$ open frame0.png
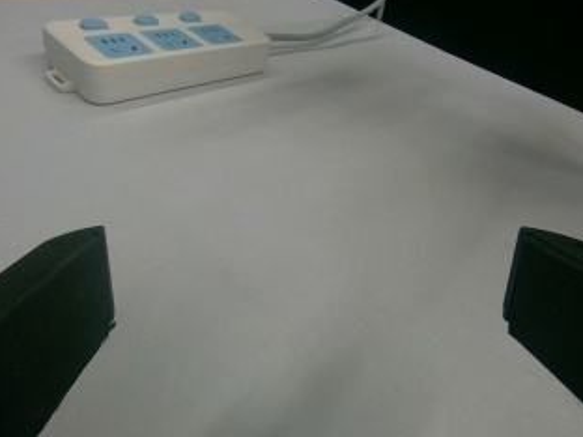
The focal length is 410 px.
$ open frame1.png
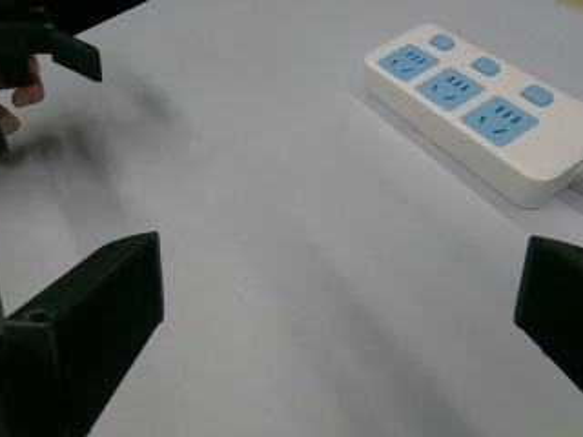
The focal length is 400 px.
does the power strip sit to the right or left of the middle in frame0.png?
left
